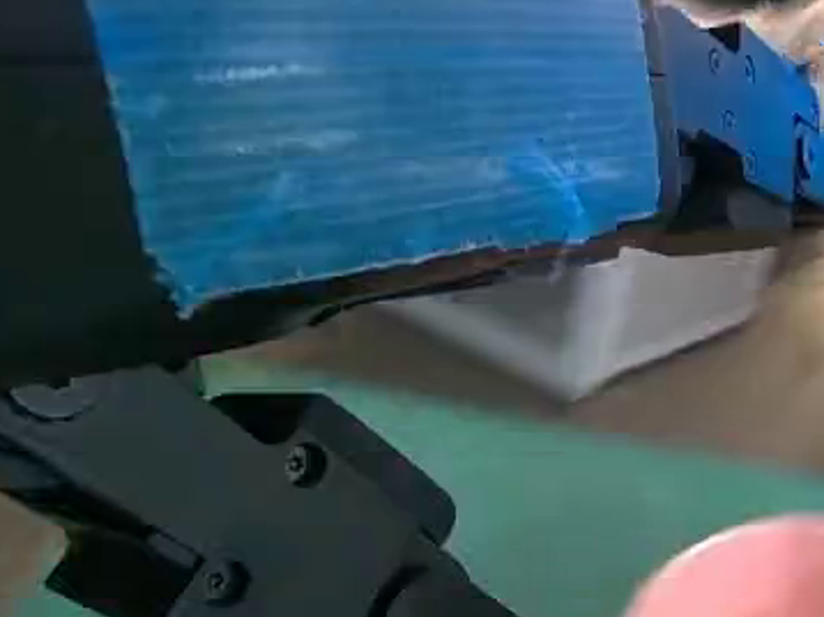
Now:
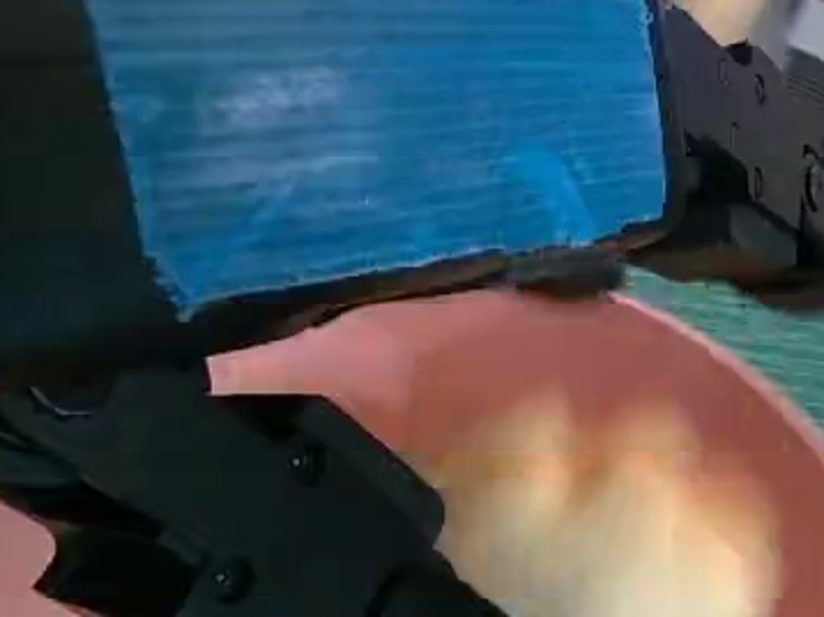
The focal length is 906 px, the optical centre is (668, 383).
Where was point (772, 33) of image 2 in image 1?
out of view
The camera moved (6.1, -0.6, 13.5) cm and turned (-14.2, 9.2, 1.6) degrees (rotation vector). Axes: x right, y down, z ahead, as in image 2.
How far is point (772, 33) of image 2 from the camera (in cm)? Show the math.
Same point in image 1: out of view, so can't triangulate
Estimated depth ≈ 99.6 cm
